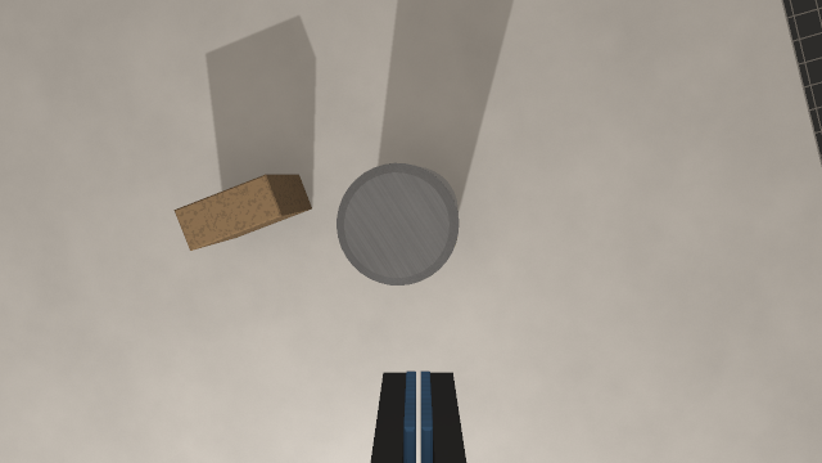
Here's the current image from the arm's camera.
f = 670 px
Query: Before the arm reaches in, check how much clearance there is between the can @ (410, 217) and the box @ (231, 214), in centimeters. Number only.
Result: 3.8
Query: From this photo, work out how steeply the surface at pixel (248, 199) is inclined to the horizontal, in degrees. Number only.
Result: 0
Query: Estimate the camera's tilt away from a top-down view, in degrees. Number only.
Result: 6
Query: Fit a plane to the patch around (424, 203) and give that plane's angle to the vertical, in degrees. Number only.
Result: 90
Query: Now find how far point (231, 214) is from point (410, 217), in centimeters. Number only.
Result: 11.3
